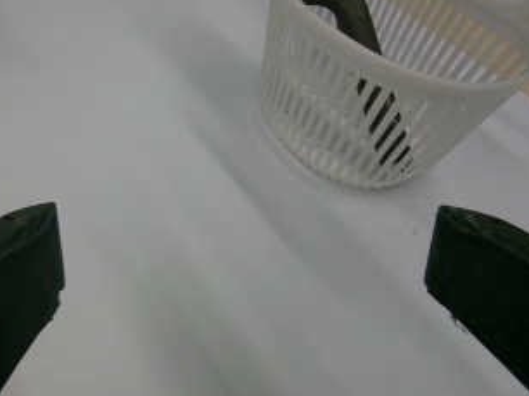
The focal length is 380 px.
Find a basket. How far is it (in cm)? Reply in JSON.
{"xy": [401, 90], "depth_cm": 15.9}
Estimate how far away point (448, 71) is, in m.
0.217
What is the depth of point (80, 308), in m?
0.192
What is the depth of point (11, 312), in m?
0.066
